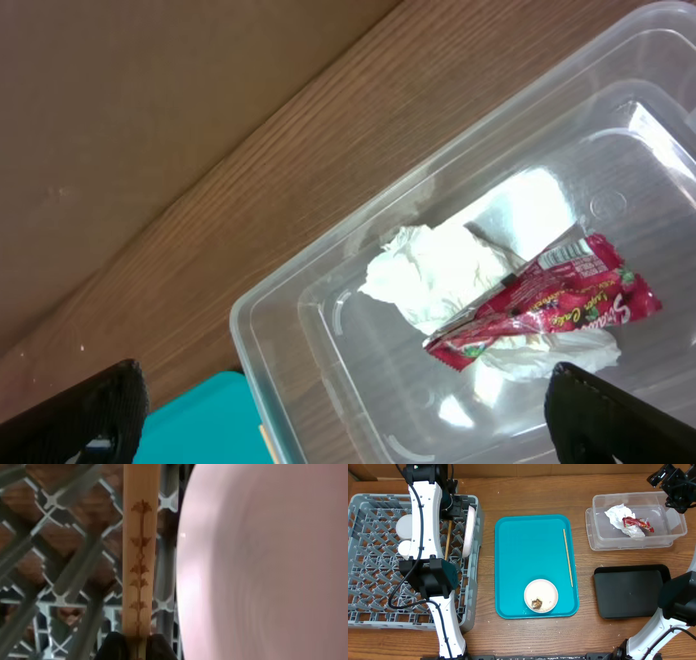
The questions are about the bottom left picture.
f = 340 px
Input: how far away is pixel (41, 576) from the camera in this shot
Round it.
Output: 26 cm
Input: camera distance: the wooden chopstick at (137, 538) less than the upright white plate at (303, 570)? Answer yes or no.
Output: yes
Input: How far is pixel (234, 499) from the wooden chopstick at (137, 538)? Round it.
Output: 11 cm
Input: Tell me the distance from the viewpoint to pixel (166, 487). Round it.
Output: 22 cm
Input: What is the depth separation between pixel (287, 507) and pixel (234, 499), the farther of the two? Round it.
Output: 4 cm
